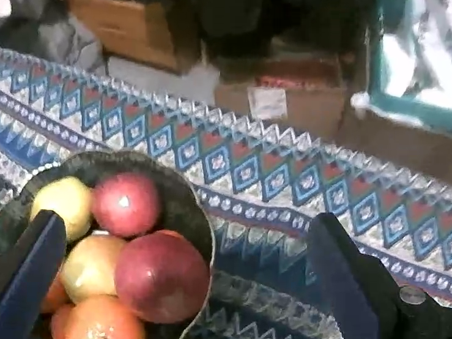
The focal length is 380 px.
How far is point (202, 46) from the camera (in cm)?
98.9
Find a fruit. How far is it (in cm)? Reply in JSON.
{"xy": [106, 335], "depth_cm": 24.5}
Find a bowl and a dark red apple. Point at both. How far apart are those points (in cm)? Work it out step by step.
Bowl: at (180, 214), depth ~ 35.2 cm
Dark red apple: at (126, 205), depth ~ 33.1 cm
Difference in the image plane ~ 5.0 cm
Depth difference = 35.2 - 33.1 = 2.1 cm
Total distance = sqrt(difference in the image plane**2 + depth difference**2) = sqrt(5.0**2 + 2.1**2) = 5.4 cm
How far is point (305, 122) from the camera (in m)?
0.727
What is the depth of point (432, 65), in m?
0.462
